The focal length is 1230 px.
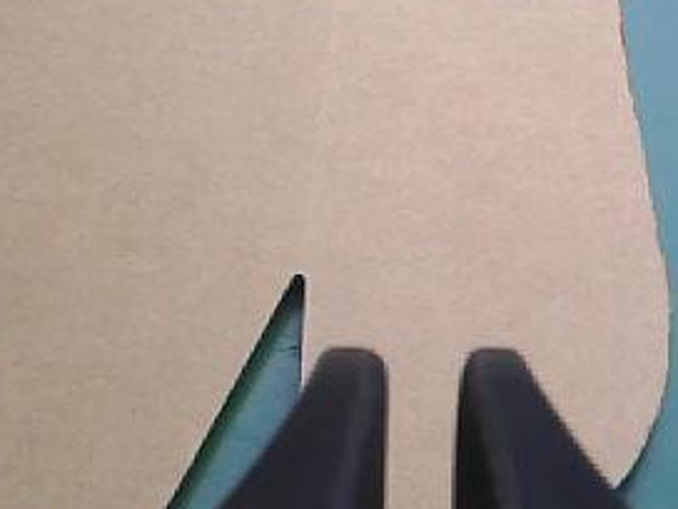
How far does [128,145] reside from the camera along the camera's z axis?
372 mm

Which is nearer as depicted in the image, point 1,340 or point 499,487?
point 499,487

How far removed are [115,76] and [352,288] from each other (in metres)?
0.11

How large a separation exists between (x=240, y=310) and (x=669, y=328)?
115 mm

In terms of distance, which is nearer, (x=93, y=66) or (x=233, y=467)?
(x=233, y=467)

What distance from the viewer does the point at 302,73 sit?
0.40 meters

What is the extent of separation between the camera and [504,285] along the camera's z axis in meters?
0.34

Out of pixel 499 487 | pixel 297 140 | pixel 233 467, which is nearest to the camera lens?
pixel 499 487

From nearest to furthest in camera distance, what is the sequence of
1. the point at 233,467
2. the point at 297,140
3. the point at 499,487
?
the point at 499,487 → the point at 233,467 → the point at 297,140

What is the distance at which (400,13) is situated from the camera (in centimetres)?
42.3

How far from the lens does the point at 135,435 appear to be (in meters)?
0.30

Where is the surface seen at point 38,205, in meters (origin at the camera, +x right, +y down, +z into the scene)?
(-0.084, -0.014, 0.354)

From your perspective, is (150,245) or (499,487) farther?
(150,245)

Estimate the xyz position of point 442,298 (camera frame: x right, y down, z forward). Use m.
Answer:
(0.028, 0.012, 0.337)

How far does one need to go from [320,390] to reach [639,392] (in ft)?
0.74

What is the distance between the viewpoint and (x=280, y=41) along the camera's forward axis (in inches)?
16.22

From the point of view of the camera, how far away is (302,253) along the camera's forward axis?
1.134ft

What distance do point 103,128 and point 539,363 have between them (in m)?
0.15

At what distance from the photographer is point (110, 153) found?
0.37 m

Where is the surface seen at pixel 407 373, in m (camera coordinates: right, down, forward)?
(0.018, 0.030, 0.321)

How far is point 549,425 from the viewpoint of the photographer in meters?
0.10

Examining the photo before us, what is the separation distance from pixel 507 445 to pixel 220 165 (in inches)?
10.86

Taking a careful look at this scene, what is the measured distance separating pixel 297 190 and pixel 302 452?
26.6 cm
